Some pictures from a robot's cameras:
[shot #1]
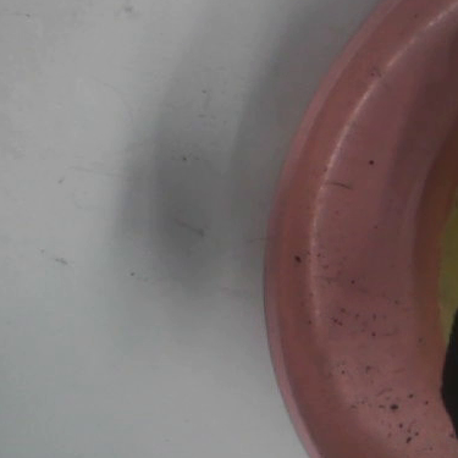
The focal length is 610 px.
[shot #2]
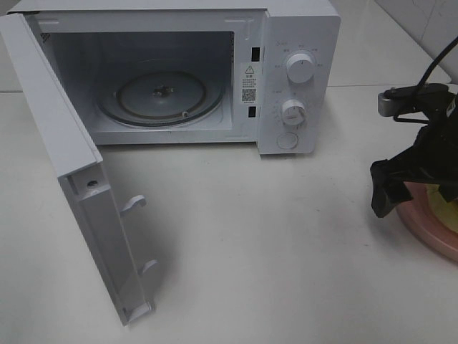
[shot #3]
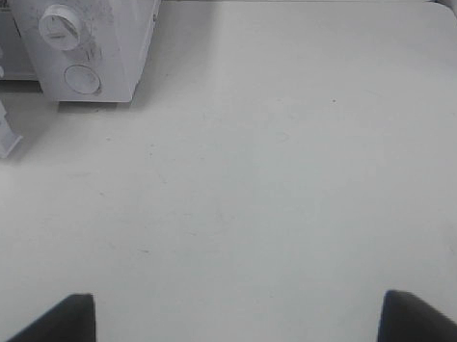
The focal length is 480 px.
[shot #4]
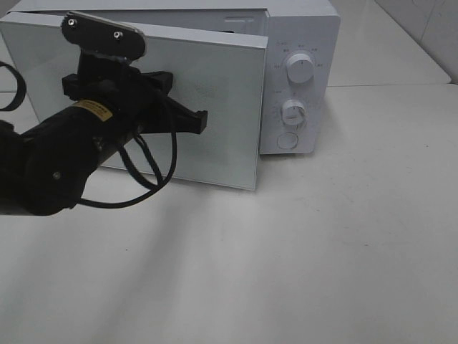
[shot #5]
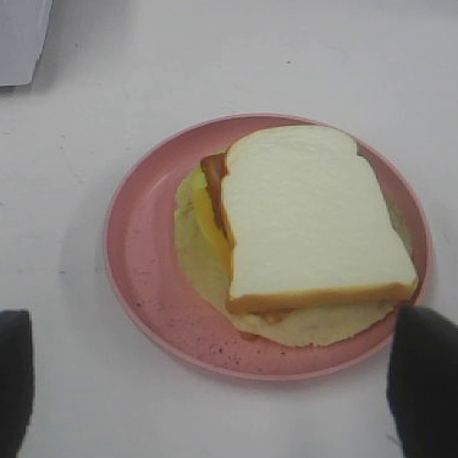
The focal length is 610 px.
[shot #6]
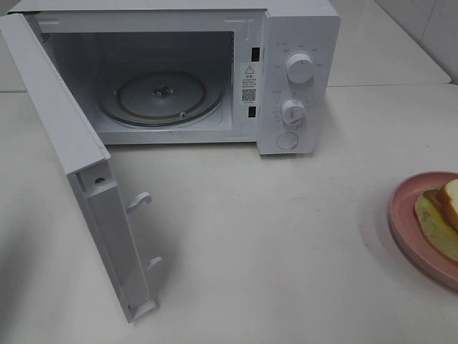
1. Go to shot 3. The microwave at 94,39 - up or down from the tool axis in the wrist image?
Looks like up.
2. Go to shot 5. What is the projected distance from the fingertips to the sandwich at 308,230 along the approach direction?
Something like 23.5 centimeters.
